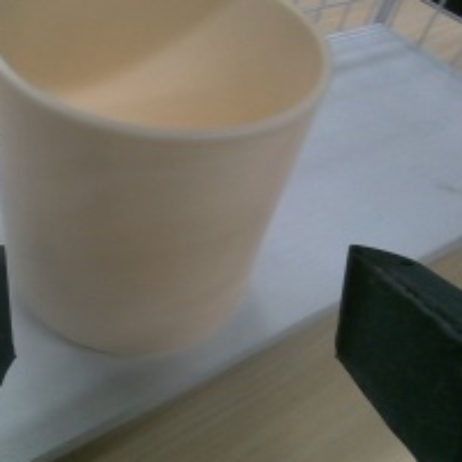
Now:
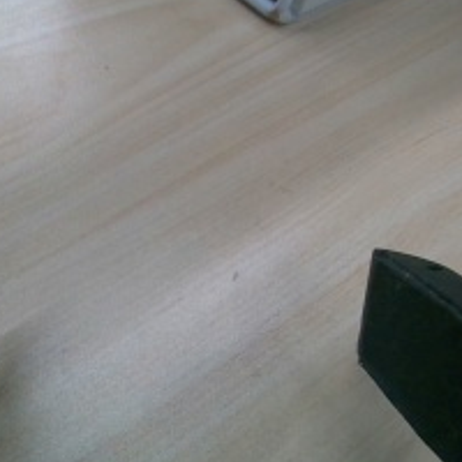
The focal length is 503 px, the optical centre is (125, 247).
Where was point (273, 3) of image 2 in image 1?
out of view
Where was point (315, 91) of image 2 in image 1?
out of view
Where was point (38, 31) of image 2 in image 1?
out of view
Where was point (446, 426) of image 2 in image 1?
on the gripper
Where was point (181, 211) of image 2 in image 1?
out of view
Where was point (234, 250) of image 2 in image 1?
out of view
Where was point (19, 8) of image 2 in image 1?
out of view
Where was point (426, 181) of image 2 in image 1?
out of view
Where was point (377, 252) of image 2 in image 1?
on the gripper
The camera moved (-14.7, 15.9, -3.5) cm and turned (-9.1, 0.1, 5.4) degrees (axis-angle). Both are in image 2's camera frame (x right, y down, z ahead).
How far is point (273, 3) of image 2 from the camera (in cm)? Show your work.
Same point in image 1: out of view, so can't triangulate
Depth ≈ 16.9 cm
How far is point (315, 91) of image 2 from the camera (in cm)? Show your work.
Same point in image 1: out of view, so can't triangulate
Depth ≈ 15.9 cm
